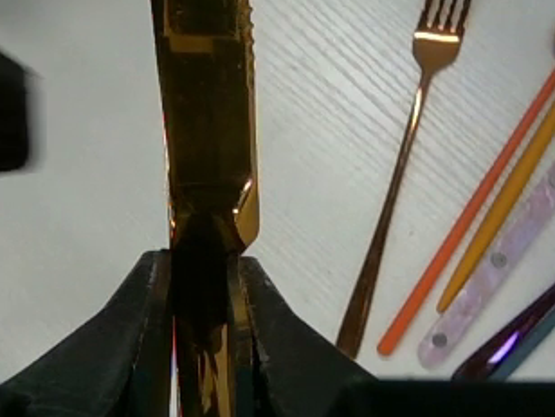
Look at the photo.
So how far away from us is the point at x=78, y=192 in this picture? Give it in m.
0.383
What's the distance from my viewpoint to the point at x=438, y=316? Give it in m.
0.344
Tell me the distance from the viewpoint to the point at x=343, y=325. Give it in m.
0.348
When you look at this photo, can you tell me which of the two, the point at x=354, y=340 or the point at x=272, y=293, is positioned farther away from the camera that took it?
point at x=354, y=340
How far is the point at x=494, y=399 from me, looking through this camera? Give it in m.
0.035
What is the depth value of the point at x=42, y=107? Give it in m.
0.396
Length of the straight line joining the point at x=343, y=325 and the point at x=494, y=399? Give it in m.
0.317
